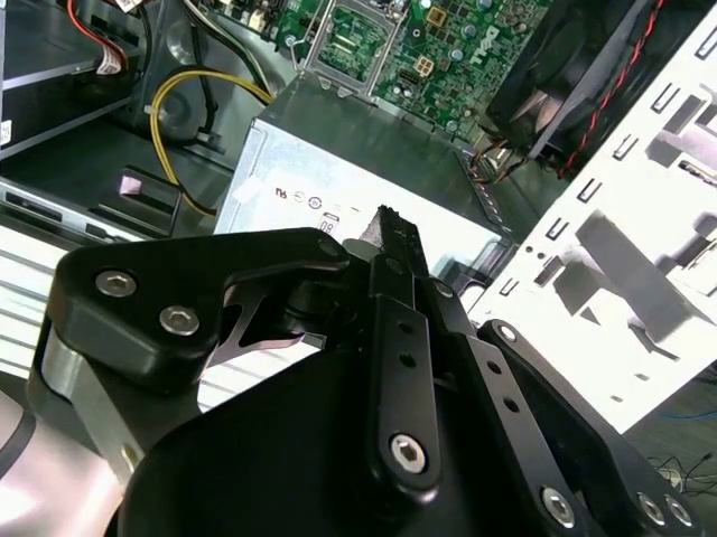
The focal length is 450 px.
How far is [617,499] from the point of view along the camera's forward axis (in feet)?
0.255

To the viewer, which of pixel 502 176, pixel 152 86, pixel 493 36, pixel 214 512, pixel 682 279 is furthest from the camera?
pixel 682 279

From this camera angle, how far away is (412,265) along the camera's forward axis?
13.3cm

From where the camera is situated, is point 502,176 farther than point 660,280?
No

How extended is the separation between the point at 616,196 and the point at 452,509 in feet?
1.249

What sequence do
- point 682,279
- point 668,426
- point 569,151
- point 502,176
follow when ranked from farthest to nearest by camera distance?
point 668,426
point 682,279
point 502,176
point 569,151

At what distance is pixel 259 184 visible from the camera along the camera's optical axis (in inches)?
8.46

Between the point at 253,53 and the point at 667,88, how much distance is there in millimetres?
260

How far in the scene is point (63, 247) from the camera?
22.3 cm

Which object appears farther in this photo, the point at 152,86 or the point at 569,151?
the point at 152,86

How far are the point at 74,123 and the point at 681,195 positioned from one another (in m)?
0.460

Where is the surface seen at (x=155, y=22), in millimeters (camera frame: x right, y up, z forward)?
(-144, 173, 312)

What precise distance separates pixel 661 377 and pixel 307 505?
1.837ft

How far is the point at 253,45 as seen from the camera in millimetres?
317

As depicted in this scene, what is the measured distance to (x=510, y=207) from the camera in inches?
10.57

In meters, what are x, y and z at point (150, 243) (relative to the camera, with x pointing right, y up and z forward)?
(-0.042, 0.004, 0.089)

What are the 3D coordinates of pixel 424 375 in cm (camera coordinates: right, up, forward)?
(1.2, -2.0, 8.0)

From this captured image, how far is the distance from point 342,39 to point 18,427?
0.448 metres

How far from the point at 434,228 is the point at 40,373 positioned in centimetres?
17.7

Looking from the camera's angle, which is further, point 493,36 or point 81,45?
point 493,36

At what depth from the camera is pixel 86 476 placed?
395 mm

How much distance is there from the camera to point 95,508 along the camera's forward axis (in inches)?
15.39

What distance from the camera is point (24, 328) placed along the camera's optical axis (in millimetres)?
259
